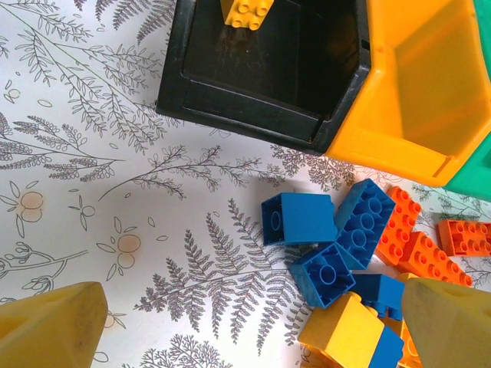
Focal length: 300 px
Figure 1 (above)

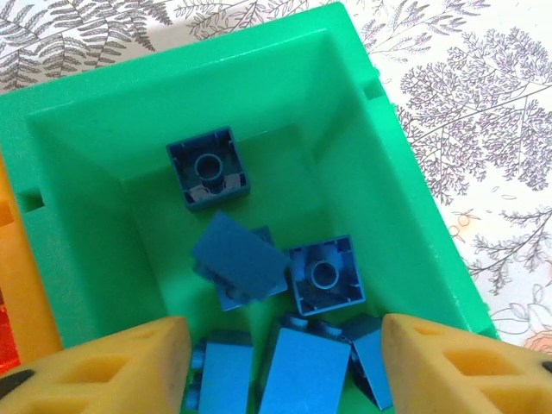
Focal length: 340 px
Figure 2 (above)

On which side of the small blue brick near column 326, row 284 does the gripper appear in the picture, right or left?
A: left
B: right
A: left
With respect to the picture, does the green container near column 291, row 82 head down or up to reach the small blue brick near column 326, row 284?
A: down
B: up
A: down
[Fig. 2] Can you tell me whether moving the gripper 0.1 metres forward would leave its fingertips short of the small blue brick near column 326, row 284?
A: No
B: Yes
A: No
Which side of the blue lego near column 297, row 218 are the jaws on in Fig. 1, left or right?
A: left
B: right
A: left
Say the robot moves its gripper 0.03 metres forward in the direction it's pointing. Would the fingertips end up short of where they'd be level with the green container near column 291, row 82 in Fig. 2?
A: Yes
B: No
A: Yes
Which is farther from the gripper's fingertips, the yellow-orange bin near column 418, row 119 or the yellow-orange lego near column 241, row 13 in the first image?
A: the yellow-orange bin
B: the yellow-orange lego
A: the yellow-orange bin
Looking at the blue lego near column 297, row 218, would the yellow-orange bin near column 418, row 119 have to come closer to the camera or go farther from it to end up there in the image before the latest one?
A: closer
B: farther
A: closer
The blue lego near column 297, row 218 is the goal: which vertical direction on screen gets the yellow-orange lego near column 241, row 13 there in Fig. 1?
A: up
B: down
B: down
